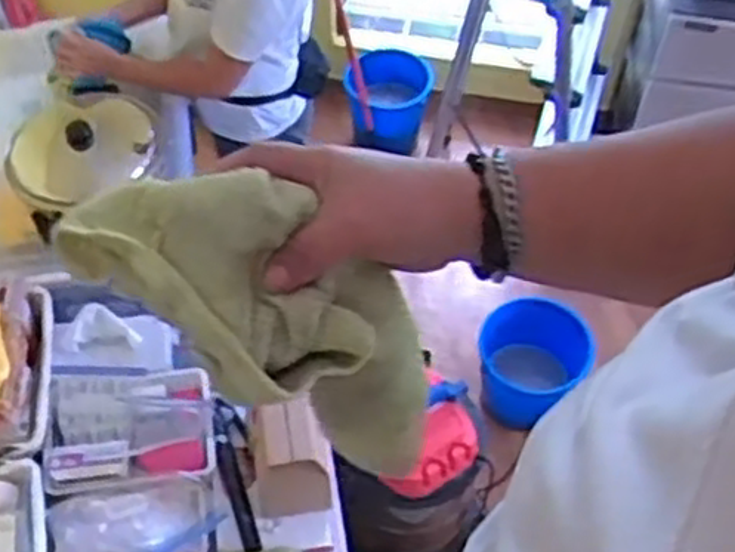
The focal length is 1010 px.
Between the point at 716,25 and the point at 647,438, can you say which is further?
the point at 716,25

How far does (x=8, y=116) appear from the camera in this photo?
6.495 feet

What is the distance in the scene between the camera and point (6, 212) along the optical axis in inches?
72.19

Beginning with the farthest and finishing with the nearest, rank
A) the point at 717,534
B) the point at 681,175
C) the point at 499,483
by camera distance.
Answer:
the point at 499,483 > the point at 681,175 > the point at 717,534

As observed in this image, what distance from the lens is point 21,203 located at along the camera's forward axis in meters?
1.818

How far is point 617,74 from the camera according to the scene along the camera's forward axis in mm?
2736

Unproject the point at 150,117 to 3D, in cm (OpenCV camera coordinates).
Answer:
(-42.4, -30.9, 196.2)

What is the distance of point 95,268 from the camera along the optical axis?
1.605 ft

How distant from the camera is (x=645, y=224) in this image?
1.498 ft

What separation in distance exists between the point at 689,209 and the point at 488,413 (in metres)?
2.132

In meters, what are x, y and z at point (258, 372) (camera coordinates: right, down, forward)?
(-0.049, 0.043, 0.448)

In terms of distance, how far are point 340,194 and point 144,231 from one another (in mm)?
93

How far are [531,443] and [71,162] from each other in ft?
5.289

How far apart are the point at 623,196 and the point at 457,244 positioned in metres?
0.077

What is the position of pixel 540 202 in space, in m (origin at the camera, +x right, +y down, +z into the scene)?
(0.078, -0.033, 0.461)

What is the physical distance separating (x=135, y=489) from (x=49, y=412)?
21.2 cm

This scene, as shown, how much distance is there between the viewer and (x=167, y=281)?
43.6cm

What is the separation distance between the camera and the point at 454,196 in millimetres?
468

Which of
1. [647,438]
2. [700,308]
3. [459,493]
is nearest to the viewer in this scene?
[647,438]

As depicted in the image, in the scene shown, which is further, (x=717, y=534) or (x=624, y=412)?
(x=624, y=412)

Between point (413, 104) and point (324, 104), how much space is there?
0.847 ft

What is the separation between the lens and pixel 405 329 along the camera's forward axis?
505 millimetres
